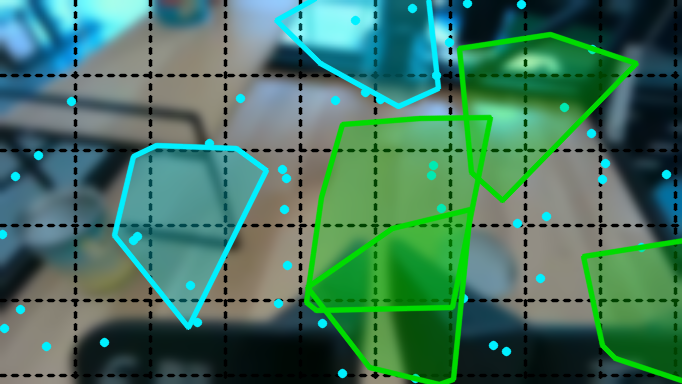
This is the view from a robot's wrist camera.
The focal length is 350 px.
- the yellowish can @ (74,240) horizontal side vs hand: left
